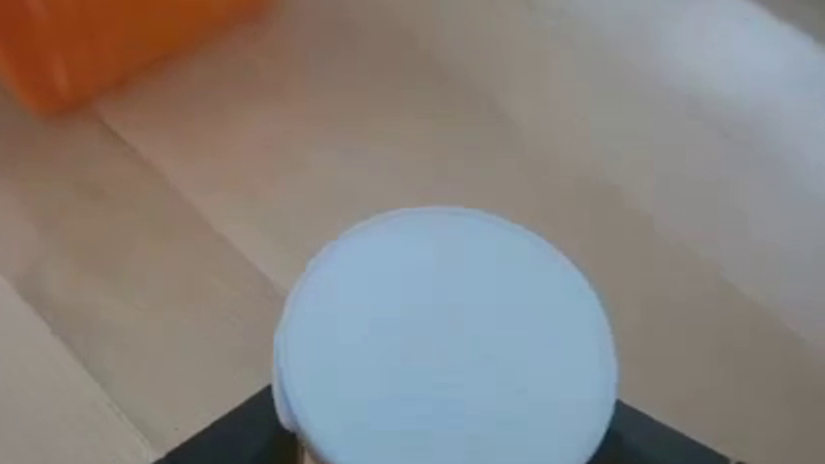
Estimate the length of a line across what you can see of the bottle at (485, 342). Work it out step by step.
Actual span: about 4.7 cm
Edges: (307, 447), (588, 282)
Span in the image = sqrt((588 - 307)^2 + (447 - 282)^2) = 326 px
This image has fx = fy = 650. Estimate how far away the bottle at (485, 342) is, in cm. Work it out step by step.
Depth = focal length * actual span / span in the image = 650 * 4.7 / 326 = 9.4 cm
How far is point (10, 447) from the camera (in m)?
0.141
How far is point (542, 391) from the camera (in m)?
0.087
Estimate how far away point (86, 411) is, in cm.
14.6
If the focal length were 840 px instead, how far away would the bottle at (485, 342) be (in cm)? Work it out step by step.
Depth = focal length * actual span / span in the image = 840 * 4.7 / 326 = 12.1 cm
